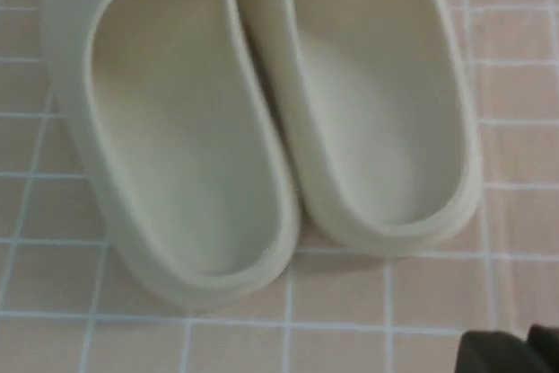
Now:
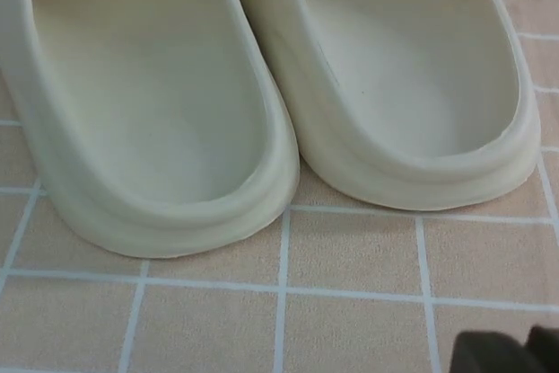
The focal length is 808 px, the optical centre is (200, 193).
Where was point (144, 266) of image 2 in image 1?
[190, 310]
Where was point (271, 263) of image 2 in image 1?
[280, 303]
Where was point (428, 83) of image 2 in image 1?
[397, 140]
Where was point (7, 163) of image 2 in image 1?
[77, 218]
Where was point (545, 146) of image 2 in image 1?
[487, 182]
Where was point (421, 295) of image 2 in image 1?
[384, 325]
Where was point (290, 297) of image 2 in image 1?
[293, 330]
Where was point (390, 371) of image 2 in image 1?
out of view
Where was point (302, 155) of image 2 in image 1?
[300, 206]
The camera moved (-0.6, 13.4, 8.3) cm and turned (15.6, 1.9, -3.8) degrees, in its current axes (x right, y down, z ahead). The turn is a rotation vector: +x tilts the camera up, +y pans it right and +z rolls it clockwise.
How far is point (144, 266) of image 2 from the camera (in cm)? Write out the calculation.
Match in image 1: (190, 310)
Lens distortion: small
Without the rotation = (190, 310) rotated by (-15.6, -1.9, 3.8) degrees = (145, 548)
Parallax in y = 548 − 266 = 282 px
Pixels from centre = 548 − 193 = 355 px
Depth = (focal length × move down − pixels from centre × move ahead) / parallax = (808 × 13.4 − 355 × 8.3) / 282 = (10827.2 − 2946.5) / 282 = 7880.7 / 282 = 27.9 cm
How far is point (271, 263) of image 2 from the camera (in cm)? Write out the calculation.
Match in image 1: (280, 303)
Lens distortion: small
Without the rotation = (280, 303) rotated by (-15.6, -1.9, 3.8) degrees = (242, 546)
Parallax in y = 546 − 263 = 283 px
Pixels from centre = 546 − 193 = 353 px
Depth = (focal length × move down − pixels from centre × move ahead) / parallax = (808 × 13.4 − 353 × 8.3) / 283 = (10827.2 − 2929.9) / 283 = 7897.3 / 283 = 27.9 cm
